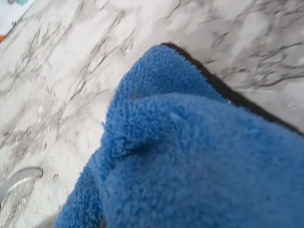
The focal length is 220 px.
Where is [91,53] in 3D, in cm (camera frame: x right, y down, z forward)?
(-7.8, -7.4, 27.5)

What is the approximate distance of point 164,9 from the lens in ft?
0.771

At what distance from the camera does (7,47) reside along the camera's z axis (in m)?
0.385

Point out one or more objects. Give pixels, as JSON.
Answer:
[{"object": "blue rag", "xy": [234, 181]}]

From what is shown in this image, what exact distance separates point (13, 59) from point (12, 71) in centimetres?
2.3

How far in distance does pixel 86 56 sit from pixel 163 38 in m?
0.110

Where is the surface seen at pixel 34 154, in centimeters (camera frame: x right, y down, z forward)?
(-15.7, 5.0, 28.7)

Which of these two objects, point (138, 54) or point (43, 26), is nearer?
point (138, 54)

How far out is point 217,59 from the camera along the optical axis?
0.200 meters

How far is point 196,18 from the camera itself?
0.708ft

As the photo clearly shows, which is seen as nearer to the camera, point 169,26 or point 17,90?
point 169,26

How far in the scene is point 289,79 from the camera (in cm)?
17.4

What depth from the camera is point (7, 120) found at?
333 mm

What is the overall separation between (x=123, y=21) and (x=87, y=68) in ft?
0.233

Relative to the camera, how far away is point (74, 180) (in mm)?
247

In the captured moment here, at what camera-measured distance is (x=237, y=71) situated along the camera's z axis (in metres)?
0.191

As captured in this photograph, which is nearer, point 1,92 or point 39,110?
point 39,110

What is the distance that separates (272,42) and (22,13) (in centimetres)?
44.3
